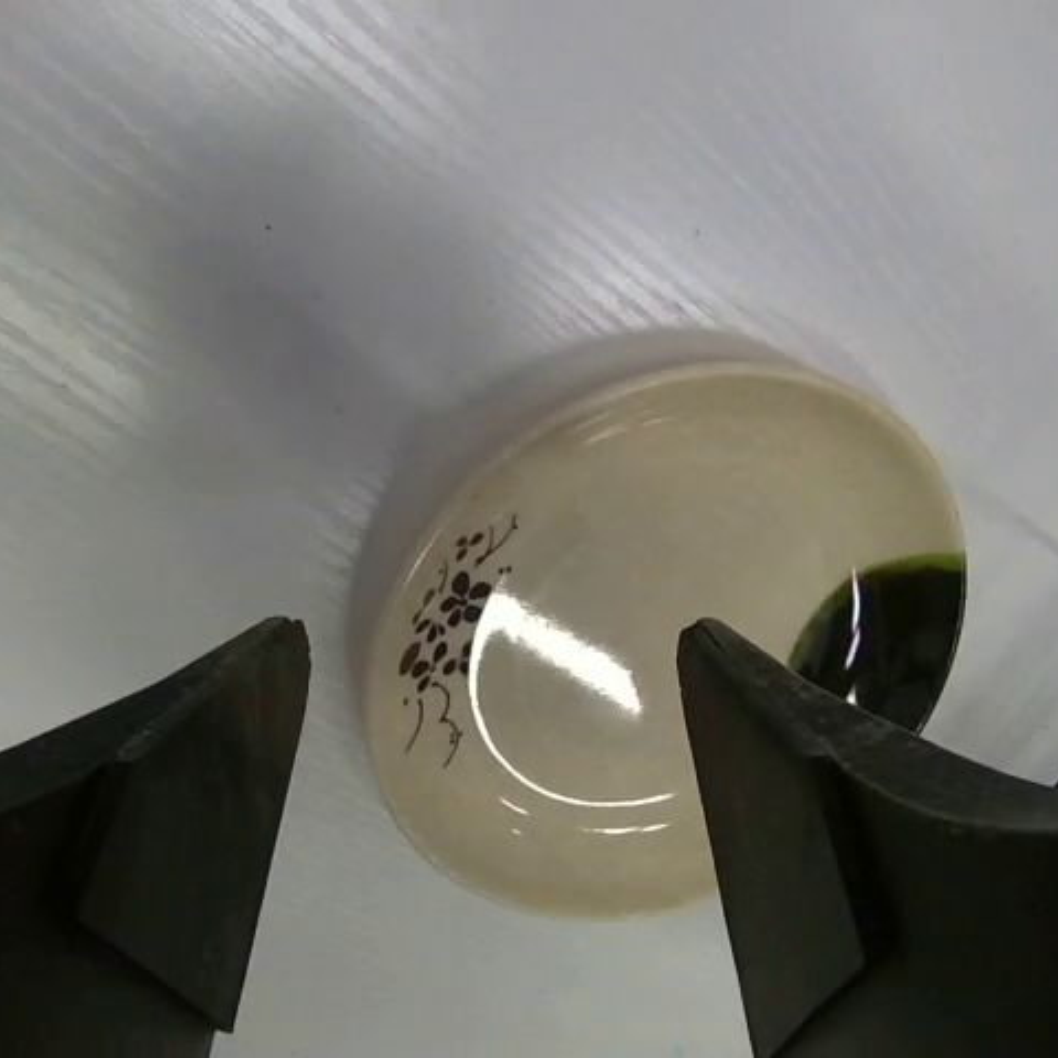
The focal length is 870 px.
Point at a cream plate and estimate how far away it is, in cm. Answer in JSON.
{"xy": [699, 490], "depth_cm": 20.1}
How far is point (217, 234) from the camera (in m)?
0.16
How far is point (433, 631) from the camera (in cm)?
19.6
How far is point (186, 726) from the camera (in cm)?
9.9
